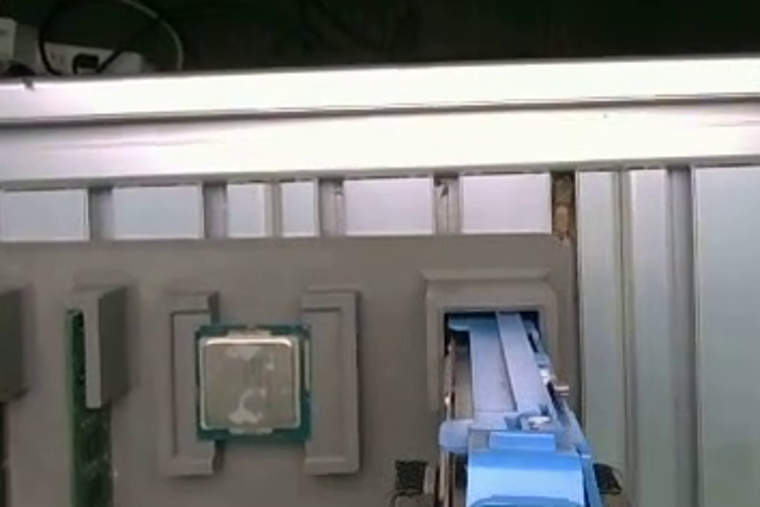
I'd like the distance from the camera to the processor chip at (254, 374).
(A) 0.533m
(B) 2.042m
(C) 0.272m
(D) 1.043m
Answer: C
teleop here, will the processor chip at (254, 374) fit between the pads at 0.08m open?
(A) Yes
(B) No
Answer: A
